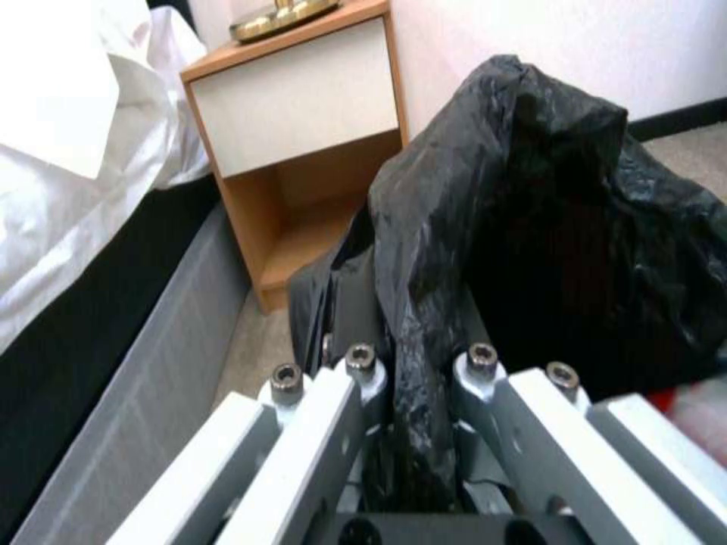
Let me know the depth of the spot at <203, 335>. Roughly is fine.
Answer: 73 centimeters
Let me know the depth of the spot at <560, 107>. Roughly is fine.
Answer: 14 centimeters
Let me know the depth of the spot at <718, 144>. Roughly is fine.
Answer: 93 centimeters
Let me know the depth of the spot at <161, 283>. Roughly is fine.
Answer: 66 centimeters
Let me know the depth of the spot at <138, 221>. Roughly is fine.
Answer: 62 centimeters
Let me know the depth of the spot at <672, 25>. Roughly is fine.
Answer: 88 centimeters
